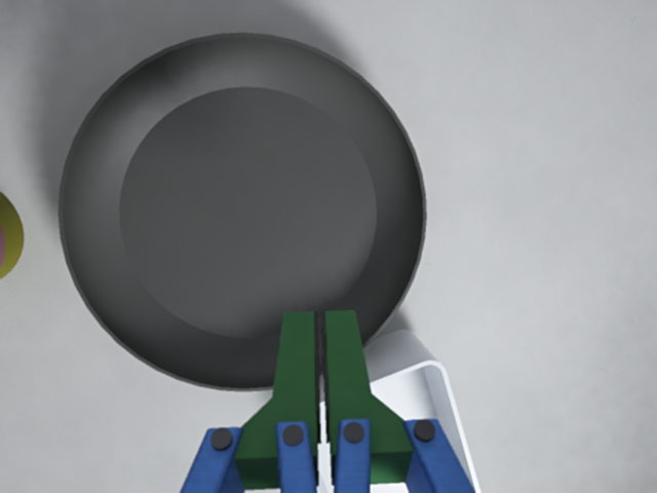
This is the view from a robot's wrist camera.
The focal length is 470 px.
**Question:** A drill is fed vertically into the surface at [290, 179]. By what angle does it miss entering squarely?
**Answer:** 0 degrees

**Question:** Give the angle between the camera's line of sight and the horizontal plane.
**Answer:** 74 degrees

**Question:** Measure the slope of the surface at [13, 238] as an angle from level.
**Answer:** 90 degrees

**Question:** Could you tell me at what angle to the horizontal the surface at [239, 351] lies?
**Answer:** 34 degrees

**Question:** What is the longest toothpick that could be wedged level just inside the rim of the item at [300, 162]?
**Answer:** 13.0 cm

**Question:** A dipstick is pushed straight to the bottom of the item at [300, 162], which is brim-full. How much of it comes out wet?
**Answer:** 1.6 cm

